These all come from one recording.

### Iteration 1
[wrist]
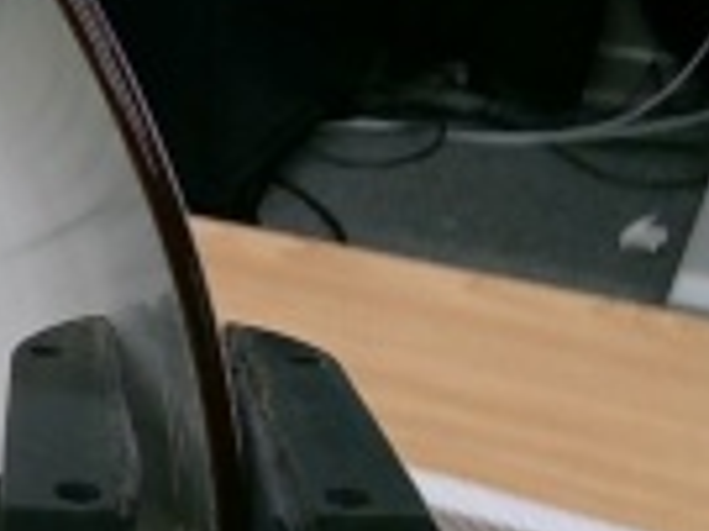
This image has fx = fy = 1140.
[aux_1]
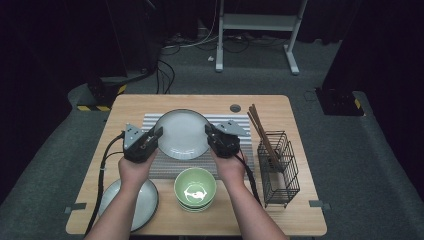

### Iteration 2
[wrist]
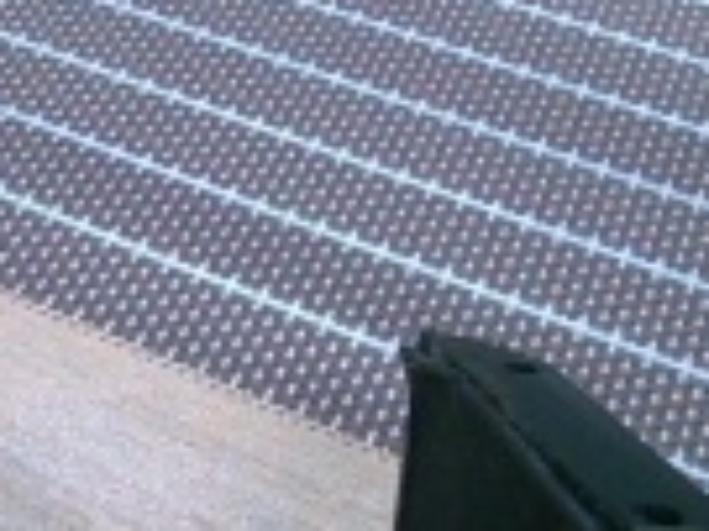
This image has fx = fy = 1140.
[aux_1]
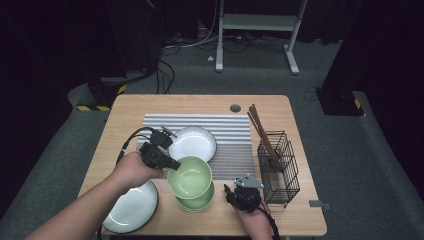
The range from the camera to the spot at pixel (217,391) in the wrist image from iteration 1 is 0.09 m.
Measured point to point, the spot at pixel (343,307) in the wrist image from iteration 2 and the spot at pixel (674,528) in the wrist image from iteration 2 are 0.06 m apart.
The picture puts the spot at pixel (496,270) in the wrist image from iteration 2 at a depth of 0.14 m.
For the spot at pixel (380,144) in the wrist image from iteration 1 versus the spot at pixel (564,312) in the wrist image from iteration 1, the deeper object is the spot at pixel (380,144) in the wrist image from iteration 1.
